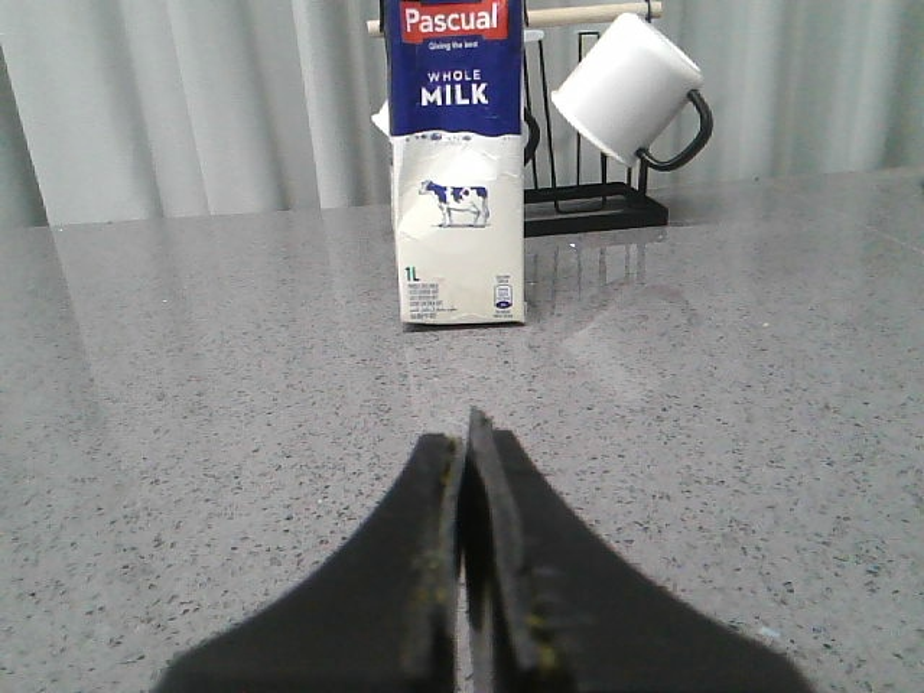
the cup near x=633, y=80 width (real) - 11.4 cm
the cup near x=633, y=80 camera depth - 53.5 cm
